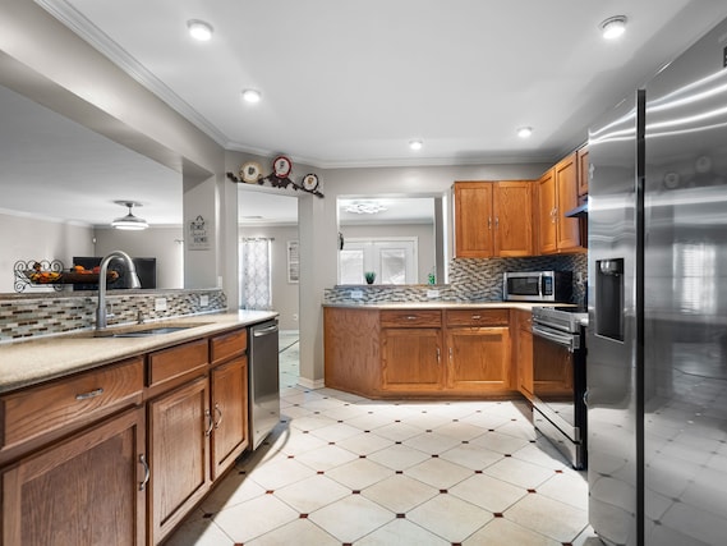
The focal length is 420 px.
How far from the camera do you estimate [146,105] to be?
2681 mm

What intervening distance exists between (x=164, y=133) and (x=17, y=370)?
2111 millimetres

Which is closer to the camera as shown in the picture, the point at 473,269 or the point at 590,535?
the point at 590,535

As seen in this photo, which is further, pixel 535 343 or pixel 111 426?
pixel 535 343

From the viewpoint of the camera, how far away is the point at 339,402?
3.91m

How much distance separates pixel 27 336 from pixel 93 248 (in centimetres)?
860

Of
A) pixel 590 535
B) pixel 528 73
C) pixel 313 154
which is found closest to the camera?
pixel 590 535

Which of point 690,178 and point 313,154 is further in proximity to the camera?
point 313,154

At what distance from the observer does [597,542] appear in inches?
69.8

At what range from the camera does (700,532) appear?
1.18 metres

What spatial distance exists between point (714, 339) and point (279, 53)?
2362 millimetres

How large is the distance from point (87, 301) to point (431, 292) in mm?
3091

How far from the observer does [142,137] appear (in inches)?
106

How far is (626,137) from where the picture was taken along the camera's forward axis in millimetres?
1548

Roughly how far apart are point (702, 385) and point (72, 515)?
6.08 ft

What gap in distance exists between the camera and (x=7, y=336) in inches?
69.7

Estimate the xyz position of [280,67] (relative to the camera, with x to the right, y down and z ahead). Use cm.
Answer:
(-49, -122, 254)

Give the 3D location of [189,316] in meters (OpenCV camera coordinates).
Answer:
(-1.27, 0.32, 3.15)

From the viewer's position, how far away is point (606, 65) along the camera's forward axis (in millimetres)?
2475

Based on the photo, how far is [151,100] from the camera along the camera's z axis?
274 cm

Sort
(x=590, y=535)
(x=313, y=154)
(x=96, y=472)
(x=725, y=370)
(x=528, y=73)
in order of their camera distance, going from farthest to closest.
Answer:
(x=313, y=154) → (x=528, y=73) → (x=590, y=535) → (x=96, y=472) → (x=725, y=370)

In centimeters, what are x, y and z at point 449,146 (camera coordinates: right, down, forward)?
(81, -120, 399)

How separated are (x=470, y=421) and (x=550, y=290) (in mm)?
1383
